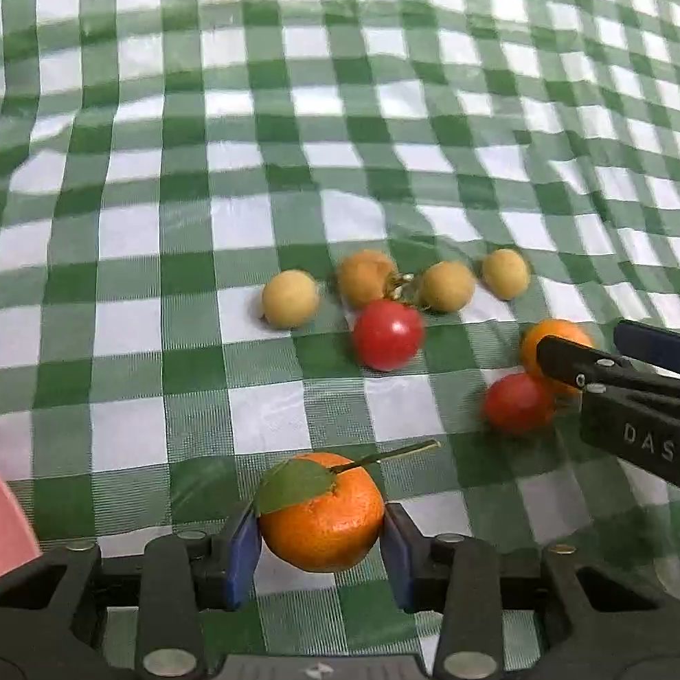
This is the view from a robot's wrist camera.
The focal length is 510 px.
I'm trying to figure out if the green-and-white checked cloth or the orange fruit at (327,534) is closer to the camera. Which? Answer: orange fruit
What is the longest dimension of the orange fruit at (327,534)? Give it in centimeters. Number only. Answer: 3.2
